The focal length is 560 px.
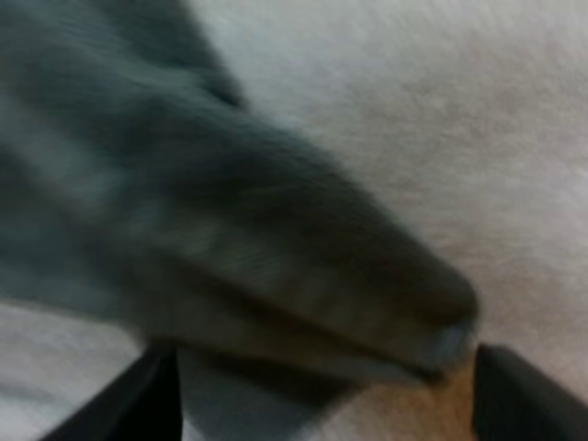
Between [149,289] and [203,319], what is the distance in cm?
1.7

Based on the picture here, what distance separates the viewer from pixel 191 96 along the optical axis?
161 mm

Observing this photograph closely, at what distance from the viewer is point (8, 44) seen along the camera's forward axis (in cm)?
15.9

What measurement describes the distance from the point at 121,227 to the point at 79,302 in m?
0.025

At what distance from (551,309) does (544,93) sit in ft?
0.299

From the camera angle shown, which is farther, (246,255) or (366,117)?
(366,117)

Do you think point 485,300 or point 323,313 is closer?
point 323,313

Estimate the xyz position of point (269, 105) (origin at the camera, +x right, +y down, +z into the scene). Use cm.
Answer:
(-1.3, -5.1, 23.0)

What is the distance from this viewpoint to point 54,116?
0.523 feet

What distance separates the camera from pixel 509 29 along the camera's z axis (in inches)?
9.36

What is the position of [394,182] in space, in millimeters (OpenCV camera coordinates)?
(39, -20, 232)

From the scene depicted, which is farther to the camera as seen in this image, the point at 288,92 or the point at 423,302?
the point at 288,92

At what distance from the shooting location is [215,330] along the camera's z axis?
156 millimetres

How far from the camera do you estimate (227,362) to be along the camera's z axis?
0.511 feet

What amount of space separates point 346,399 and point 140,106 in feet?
0.337

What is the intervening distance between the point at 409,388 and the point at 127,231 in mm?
95

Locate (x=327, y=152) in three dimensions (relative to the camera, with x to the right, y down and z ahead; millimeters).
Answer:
(11, -32, 231)

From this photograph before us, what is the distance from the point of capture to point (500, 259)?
235 millimetres

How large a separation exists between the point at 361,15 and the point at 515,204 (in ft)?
0.334

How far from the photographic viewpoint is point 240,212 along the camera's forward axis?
15.8 cm

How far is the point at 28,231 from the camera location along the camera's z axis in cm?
15.8
